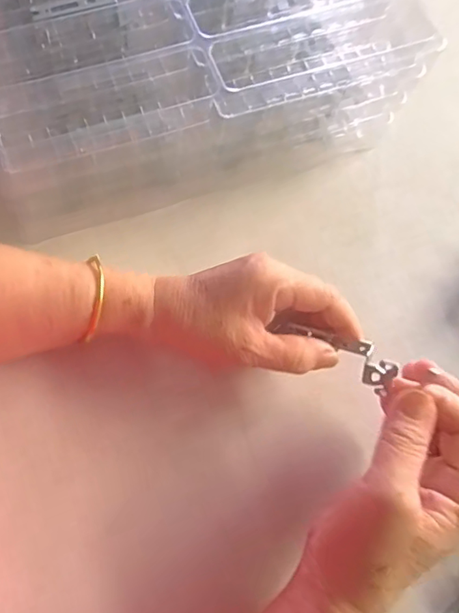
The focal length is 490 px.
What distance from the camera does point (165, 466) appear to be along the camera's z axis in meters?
0.368

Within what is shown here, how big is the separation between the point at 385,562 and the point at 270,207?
0.920ft

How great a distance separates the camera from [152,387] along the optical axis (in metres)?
0.382

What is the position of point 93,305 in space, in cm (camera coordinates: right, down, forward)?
(-10.0, -0.1, 33.6)

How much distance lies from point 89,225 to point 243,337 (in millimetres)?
184

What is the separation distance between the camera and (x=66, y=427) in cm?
36.3

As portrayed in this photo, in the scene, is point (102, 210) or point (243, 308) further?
point (102, 210)

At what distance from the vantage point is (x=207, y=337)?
33.3cm

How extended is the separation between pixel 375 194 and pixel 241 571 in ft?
1.086

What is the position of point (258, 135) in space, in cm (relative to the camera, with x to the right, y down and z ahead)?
(1.8, -15.0, 44.2)

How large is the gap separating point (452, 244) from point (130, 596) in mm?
383

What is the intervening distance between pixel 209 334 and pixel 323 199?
0.196 metres

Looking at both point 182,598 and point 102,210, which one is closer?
point 182,598

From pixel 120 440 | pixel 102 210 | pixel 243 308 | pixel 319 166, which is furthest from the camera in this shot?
pixel 319 166

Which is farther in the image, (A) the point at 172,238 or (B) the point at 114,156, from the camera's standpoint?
(A) the point at 172,238

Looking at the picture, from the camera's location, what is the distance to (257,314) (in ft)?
1.089

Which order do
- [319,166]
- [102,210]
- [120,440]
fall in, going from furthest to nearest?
[319,166] → [102,210] → [120,440]

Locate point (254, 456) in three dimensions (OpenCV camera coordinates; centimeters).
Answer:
(1.2, 11.0, 37.8)

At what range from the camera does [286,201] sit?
45.4 cm

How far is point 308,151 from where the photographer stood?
46.8 cm

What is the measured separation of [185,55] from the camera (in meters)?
0.379

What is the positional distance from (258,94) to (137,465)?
1.013 ft

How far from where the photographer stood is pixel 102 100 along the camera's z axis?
367 mm
